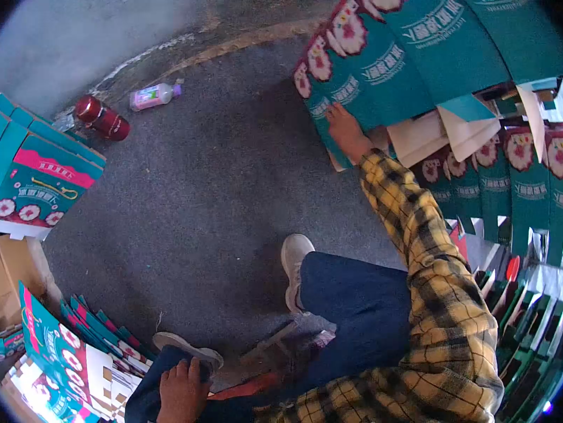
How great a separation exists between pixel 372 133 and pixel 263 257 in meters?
0.449

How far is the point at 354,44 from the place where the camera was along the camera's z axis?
0.298 m

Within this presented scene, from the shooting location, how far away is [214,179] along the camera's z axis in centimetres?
59.1

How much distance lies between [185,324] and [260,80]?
32.69 inches

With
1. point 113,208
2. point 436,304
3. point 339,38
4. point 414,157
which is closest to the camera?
point 436,304

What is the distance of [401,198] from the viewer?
0.275 metres

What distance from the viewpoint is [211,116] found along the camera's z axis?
1.900ft

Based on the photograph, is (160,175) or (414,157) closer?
(414,157)

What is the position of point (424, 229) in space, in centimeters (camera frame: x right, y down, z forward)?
(18.0, 2.2, 22.9)

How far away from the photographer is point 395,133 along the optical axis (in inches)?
14.24

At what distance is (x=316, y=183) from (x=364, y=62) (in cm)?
39.4

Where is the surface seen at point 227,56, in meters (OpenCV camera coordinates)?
(-0.172, -0.502, 0.555)

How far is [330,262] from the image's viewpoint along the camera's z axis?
413 mm

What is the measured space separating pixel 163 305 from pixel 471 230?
3.788ft

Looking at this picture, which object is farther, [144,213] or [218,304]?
[218,304]

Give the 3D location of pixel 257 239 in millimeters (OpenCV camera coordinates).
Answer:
(-70, 80, 628)

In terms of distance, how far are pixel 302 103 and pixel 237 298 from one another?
641mm

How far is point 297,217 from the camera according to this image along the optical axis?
0.648m

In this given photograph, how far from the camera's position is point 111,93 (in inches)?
16.68

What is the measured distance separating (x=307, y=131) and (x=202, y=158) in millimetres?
327

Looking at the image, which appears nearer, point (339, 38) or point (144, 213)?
point (339, 38)

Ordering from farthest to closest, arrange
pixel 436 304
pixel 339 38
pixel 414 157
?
pixel 414 157 > pixel 339 38 > pixel 436 304

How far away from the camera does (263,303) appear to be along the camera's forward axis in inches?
25.00
